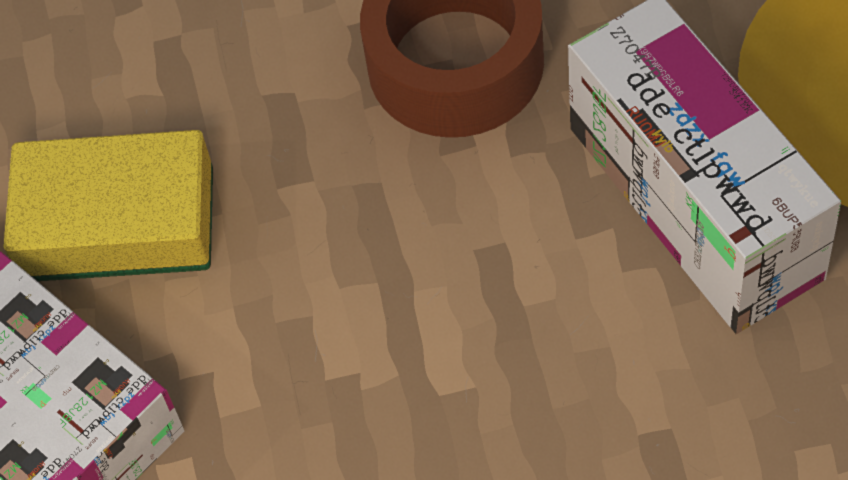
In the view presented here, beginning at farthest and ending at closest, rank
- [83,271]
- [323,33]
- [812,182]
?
[323,33]
[83,271]
[812,182]

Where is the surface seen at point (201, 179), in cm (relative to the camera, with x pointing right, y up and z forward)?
(-12.7, 3.4, 116.4)

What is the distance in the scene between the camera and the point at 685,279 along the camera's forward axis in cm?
115.1

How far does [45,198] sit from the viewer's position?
1.16 metres

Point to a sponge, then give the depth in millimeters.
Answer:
(110, 206), 1157 millimeters

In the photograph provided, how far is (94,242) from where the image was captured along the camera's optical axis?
114.7 cm

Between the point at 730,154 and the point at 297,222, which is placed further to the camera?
the point at 297,222

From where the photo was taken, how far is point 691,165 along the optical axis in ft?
3.56

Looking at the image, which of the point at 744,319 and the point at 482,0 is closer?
the point at 744,319

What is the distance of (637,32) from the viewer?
1.13 metres

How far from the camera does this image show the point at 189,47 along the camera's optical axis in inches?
49.48

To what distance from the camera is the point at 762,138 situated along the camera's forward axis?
1.09 meters

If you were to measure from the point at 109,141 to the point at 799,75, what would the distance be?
406 millimetres

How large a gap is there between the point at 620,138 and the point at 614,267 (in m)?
0.08

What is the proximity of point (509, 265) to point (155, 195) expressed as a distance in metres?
0.20

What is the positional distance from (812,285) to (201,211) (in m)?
0.35

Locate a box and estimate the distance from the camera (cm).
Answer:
(701,163), 108.6 cm

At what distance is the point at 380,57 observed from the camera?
3.883 feet

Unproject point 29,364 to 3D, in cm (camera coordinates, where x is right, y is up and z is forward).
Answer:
(-21.1, -6.7, 109.4)
